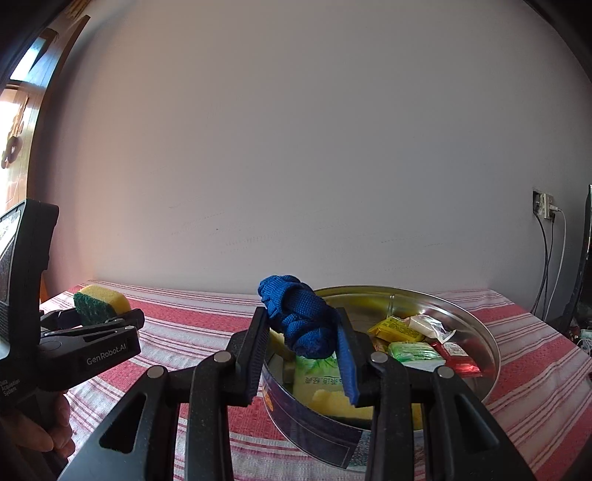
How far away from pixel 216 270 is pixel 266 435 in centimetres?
36.3

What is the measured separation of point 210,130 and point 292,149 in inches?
6.89

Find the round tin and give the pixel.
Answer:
(488, 348)

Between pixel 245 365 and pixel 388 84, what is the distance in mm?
519

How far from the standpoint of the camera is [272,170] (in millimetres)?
403

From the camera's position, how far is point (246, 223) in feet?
1.41

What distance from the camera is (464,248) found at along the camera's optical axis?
1.390 ft

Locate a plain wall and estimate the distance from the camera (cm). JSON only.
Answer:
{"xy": [296, 148], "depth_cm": 39.0}

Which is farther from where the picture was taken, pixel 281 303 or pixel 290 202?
pixel 290 202

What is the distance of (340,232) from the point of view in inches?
16.74

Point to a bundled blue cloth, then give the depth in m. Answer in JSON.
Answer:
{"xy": [302, 324], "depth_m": 0.108}

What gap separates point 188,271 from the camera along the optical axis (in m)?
0.46

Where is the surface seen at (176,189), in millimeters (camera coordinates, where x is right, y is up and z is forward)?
(-254, 137, 421)

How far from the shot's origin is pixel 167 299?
1.318 feet

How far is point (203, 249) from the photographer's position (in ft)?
1.47

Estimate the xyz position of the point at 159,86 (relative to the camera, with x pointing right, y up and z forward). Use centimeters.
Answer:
(-32.7, 39.9, 35.5)

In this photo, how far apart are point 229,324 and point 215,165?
298 mm

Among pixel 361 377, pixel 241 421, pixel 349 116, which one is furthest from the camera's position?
pixel 349 116

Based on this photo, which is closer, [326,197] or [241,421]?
[241,421]

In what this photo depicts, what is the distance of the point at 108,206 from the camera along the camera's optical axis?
43.4 cm
